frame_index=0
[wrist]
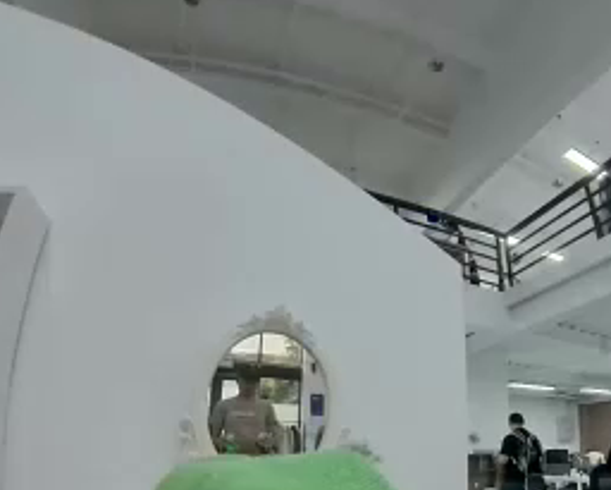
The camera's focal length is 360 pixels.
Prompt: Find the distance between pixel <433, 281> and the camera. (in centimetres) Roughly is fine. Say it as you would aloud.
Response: one hundred seventy-seven centimetres

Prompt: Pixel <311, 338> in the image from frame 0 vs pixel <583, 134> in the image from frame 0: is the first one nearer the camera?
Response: yep

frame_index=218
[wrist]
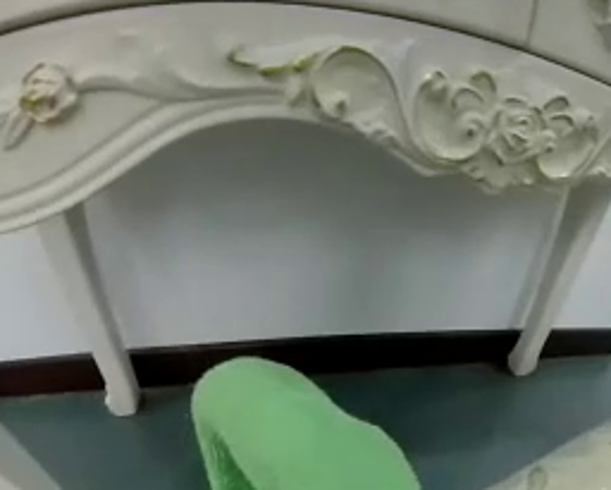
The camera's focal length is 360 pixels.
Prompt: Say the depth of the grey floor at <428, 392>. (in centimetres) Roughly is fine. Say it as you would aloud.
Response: seventy-four centimetres

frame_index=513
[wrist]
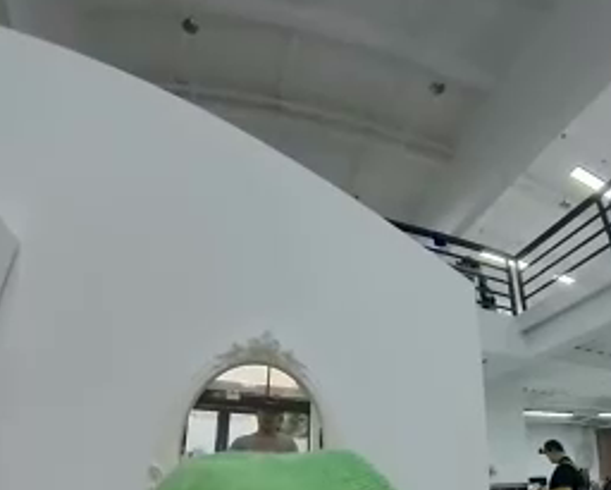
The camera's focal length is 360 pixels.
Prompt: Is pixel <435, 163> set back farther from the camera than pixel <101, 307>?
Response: yep

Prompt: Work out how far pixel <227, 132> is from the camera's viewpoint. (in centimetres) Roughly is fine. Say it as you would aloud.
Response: one hundred eighty-seven centimetres

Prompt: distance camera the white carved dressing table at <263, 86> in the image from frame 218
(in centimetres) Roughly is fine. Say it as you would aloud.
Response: nineteen centimetres

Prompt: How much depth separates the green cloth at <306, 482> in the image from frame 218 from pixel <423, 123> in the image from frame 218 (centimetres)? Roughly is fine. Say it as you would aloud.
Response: thirteen centimetres

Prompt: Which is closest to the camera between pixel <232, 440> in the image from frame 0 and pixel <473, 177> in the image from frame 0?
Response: pixel <232, 440> in the image from frame 0

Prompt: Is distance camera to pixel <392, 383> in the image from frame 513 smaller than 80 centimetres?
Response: nope

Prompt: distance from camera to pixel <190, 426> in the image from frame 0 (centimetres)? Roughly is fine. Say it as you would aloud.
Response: one hundred seventeen centimetres

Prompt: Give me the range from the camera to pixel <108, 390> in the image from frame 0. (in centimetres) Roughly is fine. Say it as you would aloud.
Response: one hundred twenty-one centimetres

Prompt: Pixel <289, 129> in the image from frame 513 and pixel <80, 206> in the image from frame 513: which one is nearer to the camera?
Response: pixel <80, 206> in the image from frame 513

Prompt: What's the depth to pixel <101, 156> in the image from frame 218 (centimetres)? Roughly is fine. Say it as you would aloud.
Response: eighteen centimetres

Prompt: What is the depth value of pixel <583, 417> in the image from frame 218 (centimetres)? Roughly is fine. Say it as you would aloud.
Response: sixty-three centimetres

